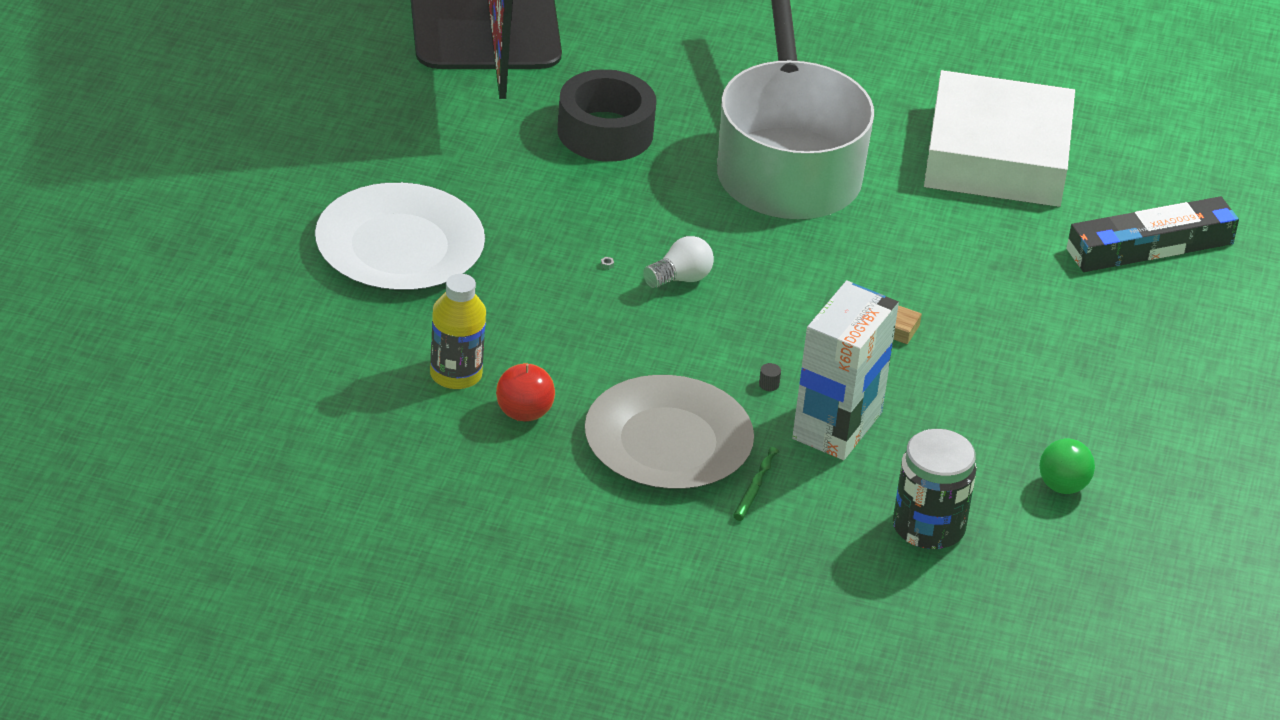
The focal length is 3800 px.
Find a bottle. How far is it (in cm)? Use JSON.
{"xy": [458, 335], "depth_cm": 392.5}
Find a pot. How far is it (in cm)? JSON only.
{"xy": [793, 133], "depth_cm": 434.3}
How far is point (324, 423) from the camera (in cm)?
391.8
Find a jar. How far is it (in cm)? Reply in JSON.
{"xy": [935, 489], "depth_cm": 378.0}
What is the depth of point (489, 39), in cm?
442.8
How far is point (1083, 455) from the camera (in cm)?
388.6
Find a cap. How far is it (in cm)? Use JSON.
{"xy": [770, 377], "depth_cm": 399.4}
